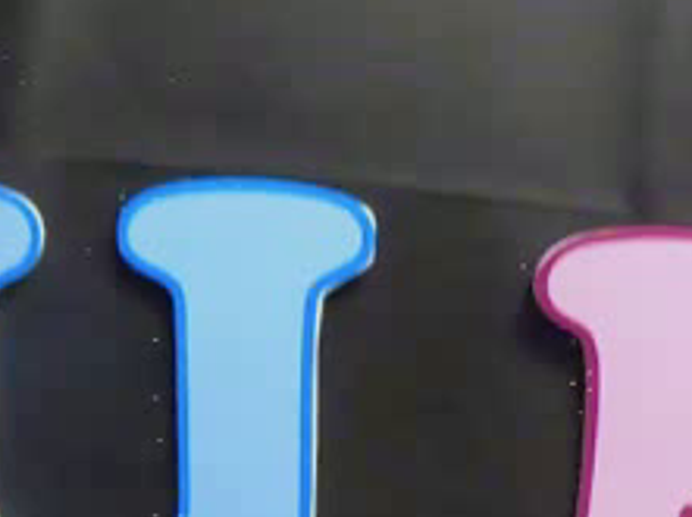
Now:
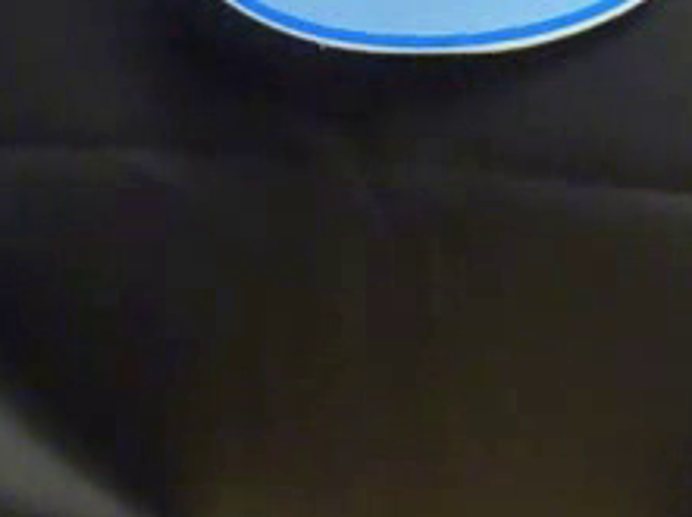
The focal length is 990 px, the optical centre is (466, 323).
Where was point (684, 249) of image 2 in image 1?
out of view
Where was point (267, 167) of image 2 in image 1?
out of view
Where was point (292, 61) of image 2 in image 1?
out of view
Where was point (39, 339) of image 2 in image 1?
out of view
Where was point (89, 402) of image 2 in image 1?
out of view
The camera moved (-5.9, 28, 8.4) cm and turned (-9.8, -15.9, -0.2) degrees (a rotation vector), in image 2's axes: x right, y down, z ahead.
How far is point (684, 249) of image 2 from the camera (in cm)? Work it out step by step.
In image 1: out of view, so can't triangulate
Depth by eye: about 48.8 cm
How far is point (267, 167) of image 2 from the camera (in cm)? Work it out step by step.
In image 1: out of view, so can't triangulate
Depth by eye: about 50.4 cm
